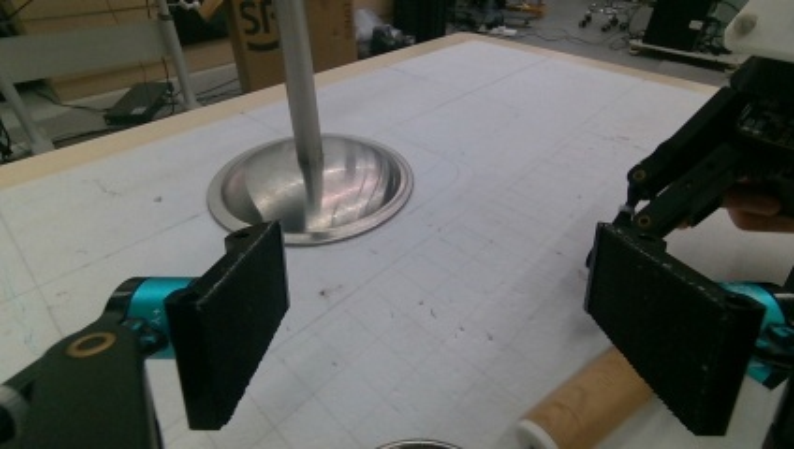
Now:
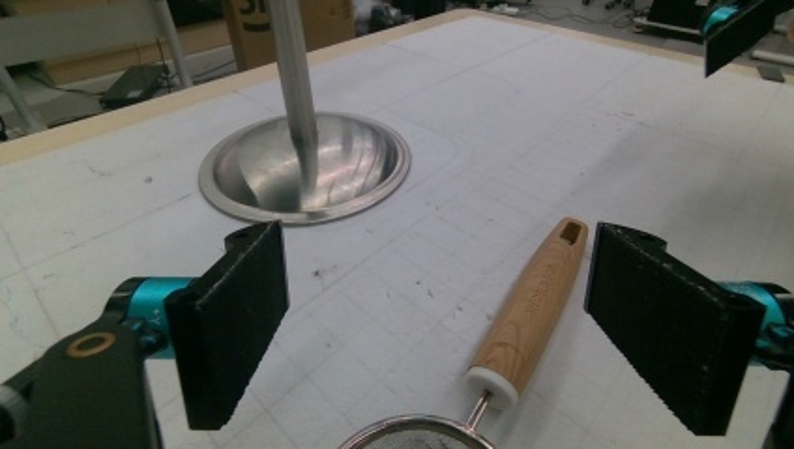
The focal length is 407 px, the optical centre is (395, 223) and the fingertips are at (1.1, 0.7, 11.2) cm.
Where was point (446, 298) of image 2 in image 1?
[448, 318]
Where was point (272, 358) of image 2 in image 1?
[279, 376]
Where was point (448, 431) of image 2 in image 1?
out of view
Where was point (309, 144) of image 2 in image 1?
[315, 166]
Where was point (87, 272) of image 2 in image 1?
[98, 290]
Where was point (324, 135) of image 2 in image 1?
[329, 157]
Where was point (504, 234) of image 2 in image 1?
[505, 256]
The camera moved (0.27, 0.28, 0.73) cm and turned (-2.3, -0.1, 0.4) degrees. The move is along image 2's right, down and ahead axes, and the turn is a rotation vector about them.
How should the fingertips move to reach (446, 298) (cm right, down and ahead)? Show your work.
Same point in image 1: (448, 318)
Lens distortion: small
With the camera's turn undone = (448, 318) rotated by (2.3, 0.1, -0.4) degrees = (449, 301)
Disparity in x = 449 − 446 = 3 px, too small to triangulate
Depth by eye ≈ 19.8 cm
Right of the camera = (x − centre x) × depth ÷ focal length = (446 − 395) × 19.8 ÷ 407 = 2.5 cm
Down from the camera = (y − centre y) × depth ÷ focal length = (298 − 223) × 19.8 ÷ 407 = 3.6 cm
Offset = (right, down, depth) − fingertips = (2.5, 3.6, 19.8) − (1.1, 0.7, 11.2) = (1.4, 2.9, 8.6) cm
Is that point where the fingertips would close? no
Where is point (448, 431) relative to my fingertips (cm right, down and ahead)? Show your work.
Same point in image 1: out of view, so can't triangulate
Depth by eye ≈ 14.2 cm
Right of the camera = (x − centre x) × depth ÷ focal length = (448 − 395) × 14.2 ÷ 407 = 1.8 cm
Down from the camera = (y − centre y) × depth ÷ focal length = (431 − 223) × 14.2 ÷ 407 = 7.3 cm
Offset = (right, down, depth) − fingertips = (1.8, 7.3, 14.2) − (1.1, 0.7, 11.2) = (0.7, 6.6, 3.0) cm
Is that point where the fingertips would close? no
